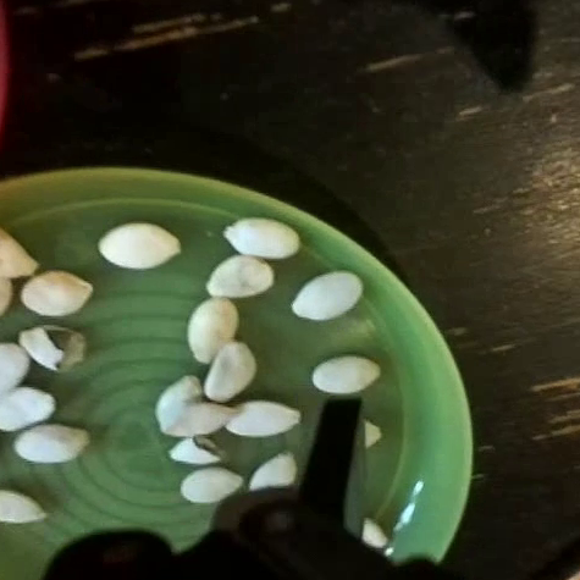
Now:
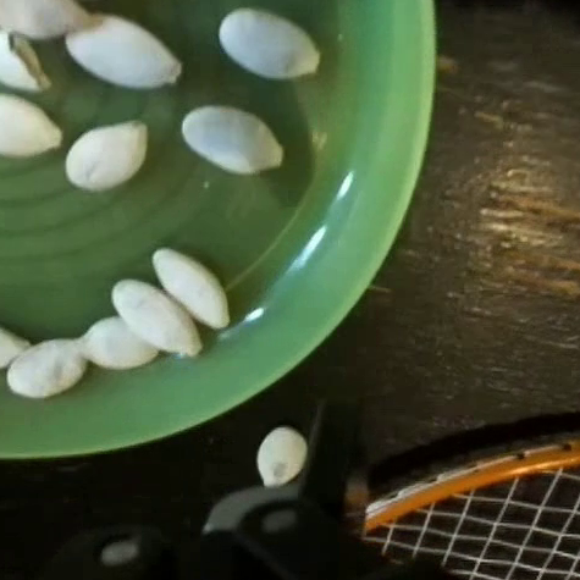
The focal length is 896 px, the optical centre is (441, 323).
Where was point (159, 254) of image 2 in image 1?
hidden
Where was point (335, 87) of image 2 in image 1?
[396, 378]
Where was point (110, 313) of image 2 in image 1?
hidden
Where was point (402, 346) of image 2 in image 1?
[510, 504]
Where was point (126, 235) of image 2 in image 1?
hidden
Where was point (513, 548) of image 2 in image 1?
out of view
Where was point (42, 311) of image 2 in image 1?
out of view
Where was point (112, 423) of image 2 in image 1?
out of view
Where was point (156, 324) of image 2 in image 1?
hidden
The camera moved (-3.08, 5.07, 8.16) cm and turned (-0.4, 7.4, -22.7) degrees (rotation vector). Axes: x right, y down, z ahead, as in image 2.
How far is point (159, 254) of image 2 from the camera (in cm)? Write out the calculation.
In image 1: hidden, so can't triangulate
Estimated depth ≈ 20.3 cm
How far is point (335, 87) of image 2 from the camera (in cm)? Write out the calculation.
In image 1: (396, 378)
Lens distortion: small
Without the rotation = (396, 378) rotated by (0.4, -7.4, 22.7) degrees = (265, 328)
Shift in y = 328 - 87 = 241 px
Pixels from centre = 328 - 323 = 5 px
Depth = (focal length * move down - pixels from centre * move ahead) / shift = (896 * 5.07 - 5 * 8.16) / 241 = (4542.72 - 40.8) / 241 = 4501.92 / 241 = 18.7 cm
